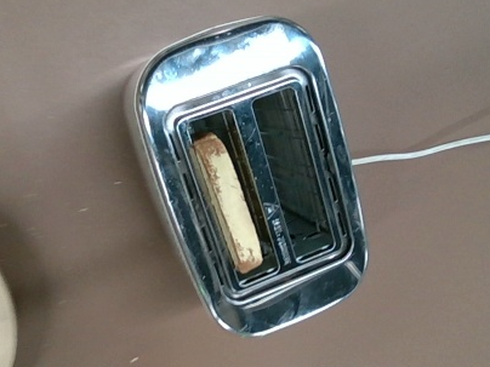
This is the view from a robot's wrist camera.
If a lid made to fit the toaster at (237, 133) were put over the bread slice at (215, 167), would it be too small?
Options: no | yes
no
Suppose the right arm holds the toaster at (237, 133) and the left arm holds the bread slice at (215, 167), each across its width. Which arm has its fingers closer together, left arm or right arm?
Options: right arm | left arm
left arm
